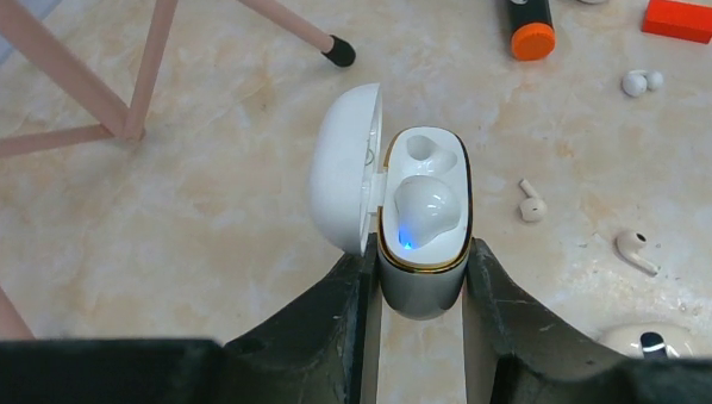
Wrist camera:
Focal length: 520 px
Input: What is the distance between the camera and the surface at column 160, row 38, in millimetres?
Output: About 331 mm.
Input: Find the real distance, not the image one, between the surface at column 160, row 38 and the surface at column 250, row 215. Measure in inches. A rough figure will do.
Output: About 5 in.
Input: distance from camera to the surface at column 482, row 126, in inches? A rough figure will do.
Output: About 14 in.
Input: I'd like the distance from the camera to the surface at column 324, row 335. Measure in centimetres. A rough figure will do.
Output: About 8 cm.
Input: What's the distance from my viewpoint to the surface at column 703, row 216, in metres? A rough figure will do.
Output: About 0.30 m.
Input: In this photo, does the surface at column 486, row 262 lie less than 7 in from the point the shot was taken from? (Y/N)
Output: Y.
